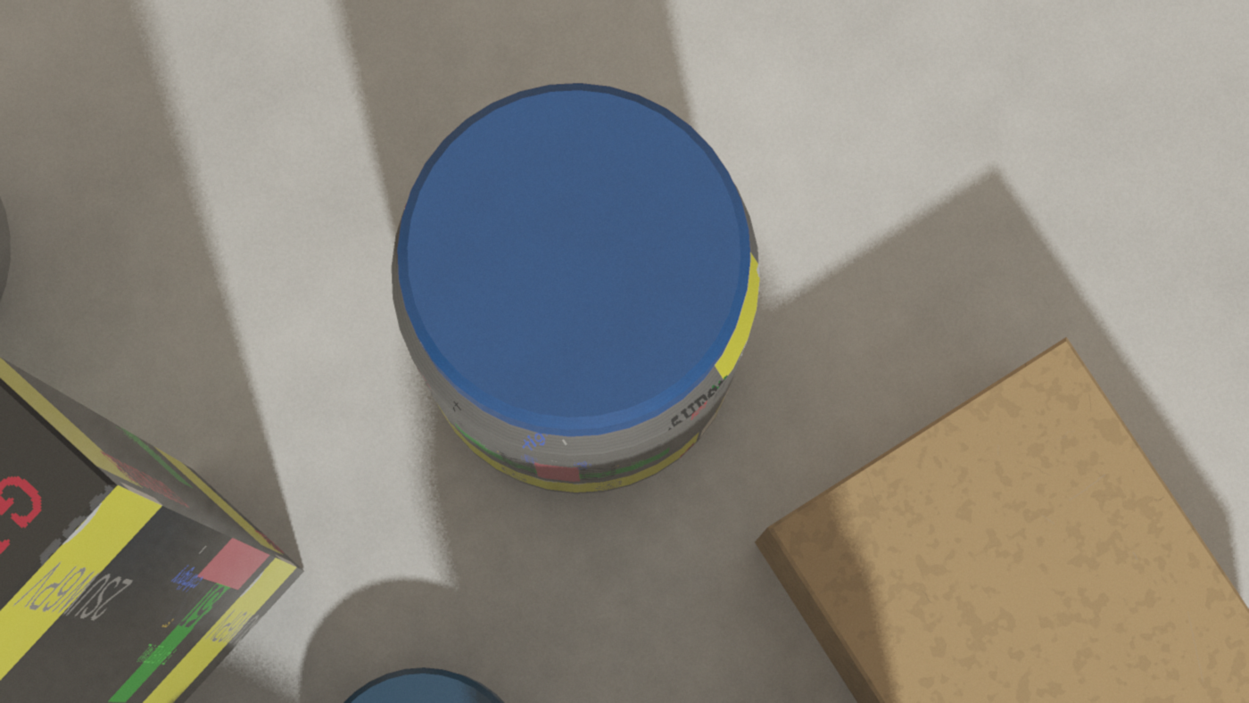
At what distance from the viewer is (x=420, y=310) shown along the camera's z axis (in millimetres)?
421

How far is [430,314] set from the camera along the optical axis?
1.380 ft

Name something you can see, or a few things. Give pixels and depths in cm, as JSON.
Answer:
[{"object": "jar", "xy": [575, 285], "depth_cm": 42.2}]

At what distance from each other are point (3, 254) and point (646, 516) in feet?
0.516

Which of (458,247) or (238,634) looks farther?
(238,634)

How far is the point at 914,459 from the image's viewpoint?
47.6 centimetres

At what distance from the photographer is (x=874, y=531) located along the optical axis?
0.474 metres

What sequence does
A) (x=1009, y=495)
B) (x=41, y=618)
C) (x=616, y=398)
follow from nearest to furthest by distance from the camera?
(x=41, y=618)
(x=616, y=398)
(x=1009, y=495)

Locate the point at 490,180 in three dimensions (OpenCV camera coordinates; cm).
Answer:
(-2.5, -3.2, 42.4)

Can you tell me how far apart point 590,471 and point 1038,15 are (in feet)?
0.532

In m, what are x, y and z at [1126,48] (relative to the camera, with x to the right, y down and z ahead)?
(0.117, -0.071, 0.536)

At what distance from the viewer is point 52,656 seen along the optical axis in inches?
14.33

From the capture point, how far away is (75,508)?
317 millimetres

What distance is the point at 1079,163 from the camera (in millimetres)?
532

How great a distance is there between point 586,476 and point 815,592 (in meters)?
0.053

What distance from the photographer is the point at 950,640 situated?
1.544ft

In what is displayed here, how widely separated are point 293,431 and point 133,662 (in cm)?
10.5

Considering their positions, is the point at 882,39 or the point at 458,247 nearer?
the point at 458,247
